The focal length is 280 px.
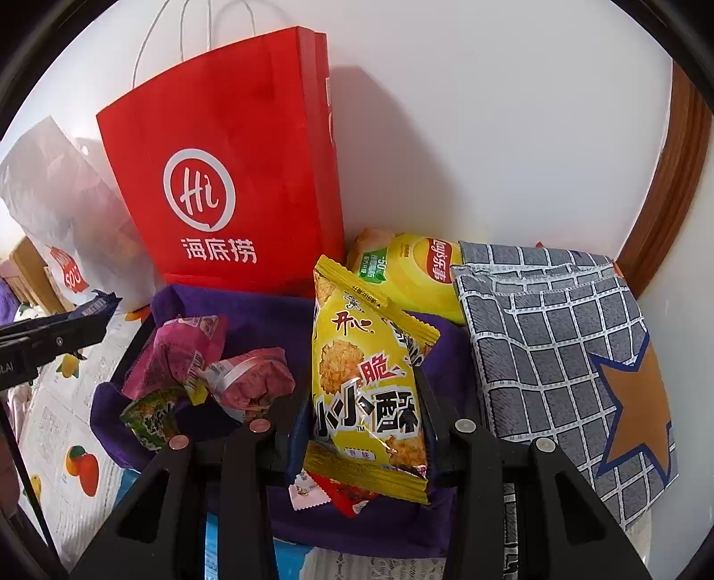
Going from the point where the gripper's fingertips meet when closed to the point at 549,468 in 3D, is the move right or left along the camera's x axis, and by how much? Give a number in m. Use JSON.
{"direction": "right", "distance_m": 0.049}

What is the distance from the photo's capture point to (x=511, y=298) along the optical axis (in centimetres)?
26.0

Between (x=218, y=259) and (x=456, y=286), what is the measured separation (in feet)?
0.778

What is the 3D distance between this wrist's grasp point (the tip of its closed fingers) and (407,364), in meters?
0.041

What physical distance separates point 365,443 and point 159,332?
0.224 meters

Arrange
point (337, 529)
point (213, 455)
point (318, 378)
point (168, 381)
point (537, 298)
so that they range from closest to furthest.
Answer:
point (213, 455), point (318, 378), point (337, 529), point (168, 381), point (537, 298)

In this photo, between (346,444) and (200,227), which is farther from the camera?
(200,227)

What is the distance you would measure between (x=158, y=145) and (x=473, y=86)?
0.301 meters

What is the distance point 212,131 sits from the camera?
0.495ft

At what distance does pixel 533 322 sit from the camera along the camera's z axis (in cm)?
24.8

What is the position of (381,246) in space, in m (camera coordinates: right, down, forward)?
(0.021, -0.064, 0.302)

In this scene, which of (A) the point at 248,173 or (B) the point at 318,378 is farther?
(A) the point at 248,173

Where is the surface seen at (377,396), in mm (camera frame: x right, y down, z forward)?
(5, 29, 83)

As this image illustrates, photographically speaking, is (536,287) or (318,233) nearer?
(318,233)

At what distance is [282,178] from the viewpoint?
180mm

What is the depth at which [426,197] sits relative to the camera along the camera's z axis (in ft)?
0.997

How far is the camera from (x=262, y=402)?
186 mm

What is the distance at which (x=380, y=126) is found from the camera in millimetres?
246

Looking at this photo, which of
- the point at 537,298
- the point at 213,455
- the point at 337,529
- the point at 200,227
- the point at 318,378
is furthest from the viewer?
the point at 537,298

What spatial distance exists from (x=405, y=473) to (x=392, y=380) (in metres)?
0.031

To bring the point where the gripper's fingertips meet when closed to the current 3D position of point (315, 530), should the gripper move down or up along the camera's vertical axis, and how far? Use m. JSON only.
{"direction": "down", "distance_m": 0.130}

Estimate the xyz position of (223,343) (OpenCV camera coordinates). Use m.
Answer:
(-0.139, 0.040, 0.249)

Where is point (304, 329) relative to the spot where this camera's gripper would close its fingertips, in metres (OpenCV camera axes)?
(-0.060, -0.010, 0.144)

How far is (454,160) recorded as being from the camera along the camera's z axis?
265mm

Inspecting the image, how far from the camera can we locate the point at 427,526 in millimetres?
135

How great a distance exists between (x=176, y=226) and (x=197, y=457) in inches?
9.75

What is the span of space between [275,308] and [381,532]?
228 millimetres
